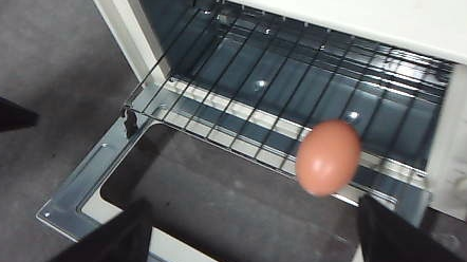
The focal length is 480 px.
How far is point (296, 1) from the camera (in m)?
0.288
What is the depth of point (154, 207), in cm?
44.9
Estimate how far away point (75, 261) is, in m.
0.088
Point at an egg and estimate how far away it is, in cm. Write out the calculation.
Pixel: (328, 156)
Edge pixels: (328, 120), (328, 195)
Size in the image = 195 - 120 = 75 px
Real size ~ 5.7 cm
Distance from the camera = focal length * real size / size in the image = 480 * 5.7 / 75 = 36.5 cm
